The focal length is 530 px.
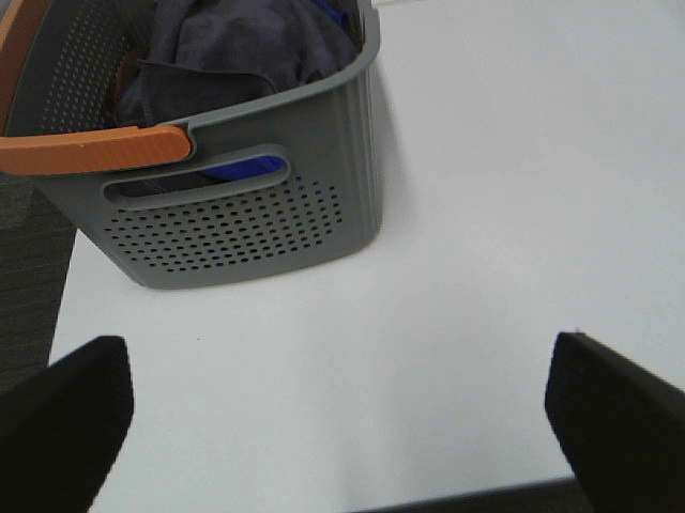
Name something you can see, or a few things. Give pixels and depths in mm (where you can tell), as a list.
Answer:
- large dark charcoal-grey terry-cloth towel [241, 48]: 491 mm
- curved orange plastic handle [96, 149]: 295 mm
- bright blue cloth [243, 170]

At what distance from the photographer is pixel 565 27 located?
1.962 ft

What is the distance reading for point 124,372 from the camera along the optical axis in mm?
117

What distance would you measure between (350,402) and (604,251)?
9.02 inches

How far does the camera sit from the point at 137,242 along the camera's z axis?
38.4 cm

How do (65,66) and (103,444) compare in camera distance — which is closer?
(103,444)

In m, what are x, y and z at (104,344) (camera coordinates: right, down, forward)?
(-0.048, 0.023, 0.109)

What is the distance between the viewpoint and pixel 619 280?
1.312 feet

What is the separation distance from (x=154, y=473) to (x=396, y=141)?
353 millimetres

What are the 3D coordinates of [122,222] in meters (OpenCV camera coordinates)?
(-0.149, -0.007, 0.364)

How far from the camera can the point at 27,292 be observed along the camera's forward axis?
1384mm

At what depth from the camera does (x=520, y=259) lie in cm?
42.3

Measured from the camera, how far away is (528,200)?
17.99 inches

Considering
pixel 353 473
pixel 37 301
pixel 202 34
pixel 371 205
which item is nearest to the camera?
pixel 353 473

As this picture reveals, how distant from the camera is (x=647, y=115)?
1.636 feet

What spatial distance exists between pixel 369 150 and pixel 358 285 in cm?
11.7

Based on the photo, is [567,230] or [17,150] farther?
[567,230]

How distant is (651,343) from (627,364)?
1.035 ft
